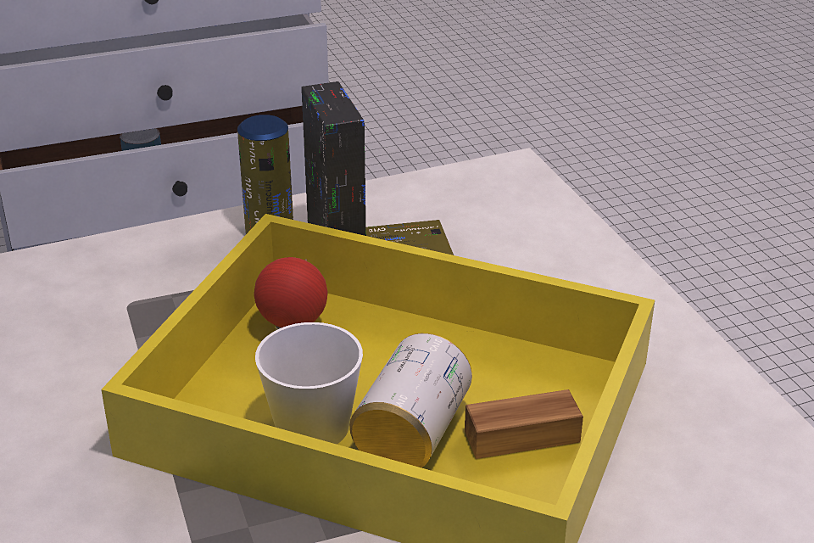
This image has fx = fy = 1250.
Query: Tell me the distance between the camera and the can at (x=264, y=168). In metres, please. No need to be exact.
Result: Approximately 1.3 metres.
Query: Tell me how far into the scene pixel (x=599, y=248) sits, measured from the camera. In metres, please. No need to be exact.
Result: Approximately 1.4 metres.
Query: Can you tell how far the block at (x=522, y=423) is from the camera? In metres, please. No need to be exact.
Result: Approximately 1.1 metres.
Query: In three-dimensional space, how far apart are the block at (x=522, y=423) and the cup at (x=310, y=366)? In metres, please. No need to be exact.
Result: Approximately 0.2 metres.
